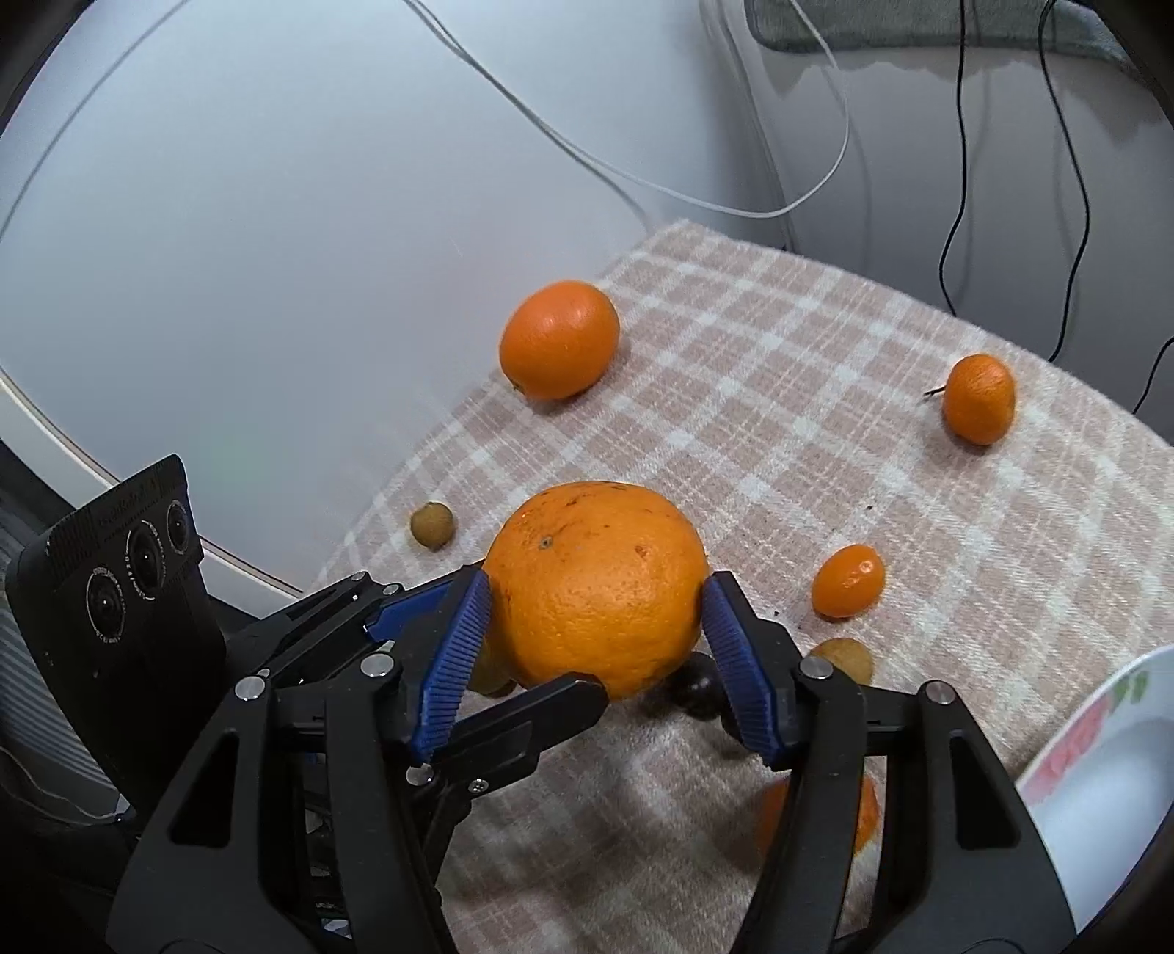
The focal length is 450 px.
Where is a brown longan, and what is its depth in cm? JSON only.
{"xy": [431, 523], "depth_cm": 24.3}
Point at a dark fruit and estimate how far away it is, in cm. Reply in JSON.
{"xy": [698, 683], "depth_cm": 13.8}
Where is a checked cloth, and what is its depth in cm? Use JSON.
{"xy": [844, 412], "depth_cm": 18.5}
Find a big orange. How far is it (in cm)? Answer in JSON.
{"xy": [596, 588], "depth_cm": 10.7}
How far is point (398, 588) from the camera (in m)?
0.154
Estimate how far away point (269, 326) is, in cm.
22.4
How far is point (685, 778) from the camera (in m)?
0.133
